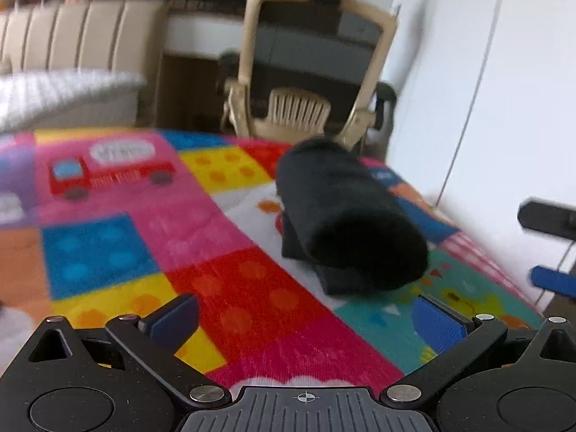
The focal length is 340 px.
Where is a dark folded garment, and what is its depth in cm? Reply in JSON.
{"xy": [348, 220], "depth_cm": 24.9}
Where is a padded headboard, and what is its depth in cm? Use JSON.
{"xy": [58, 41], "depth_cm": 101.5}
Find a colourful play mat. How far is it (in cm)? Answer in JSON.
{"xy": [125, 233], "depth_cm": 27.4}
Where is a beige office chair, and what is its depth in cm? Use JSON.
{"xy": [308, 68], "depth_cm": 100.6}
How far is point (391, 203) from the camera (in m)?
0.267
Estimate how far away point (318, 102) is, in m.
1.035
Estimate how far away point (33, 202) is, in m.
0.258
